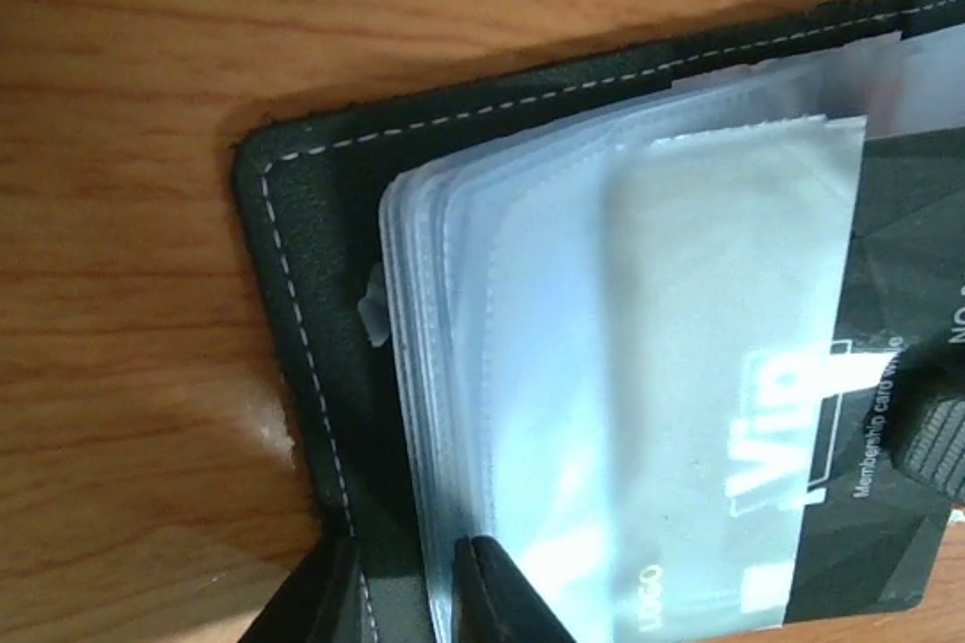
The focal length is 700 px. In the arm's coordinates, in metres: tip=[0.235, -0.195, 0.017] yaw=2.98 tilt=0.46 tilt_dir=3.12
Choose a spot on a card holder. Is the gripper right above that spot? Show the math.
Card holder: at (311, 176)
Spot straight below the gripper: (388, 557)
Offset right in the picture ≈ -0.008 m
Offset up in the picture ≈ 0.055 m
Picture right, in the arm's axes = (cos(yaw), sin(yaw)) = (cos(2.98), sin(2.98)) = (-0.987, 0.161)
Picture up, in the arm's axes = (-sin(yaw), cos(yaw)) = (-0.161, -0.987)
Move = offset right × picture right + offset up × picture up = -0.008 × (-0.987, 0.161) + 0.055 × (-0.161, -0.987) = (-0.001, -0.056) m
Target = tip + move = (0.235, -0.195) + (-0.001, -0.056) = (0.234, -0.251) m
Length of the move = √((-0.001)² + (-0.056)²) = 0.056 m
Lined up (within 0.02 m)? 0.056 ≥ 0.02, so no
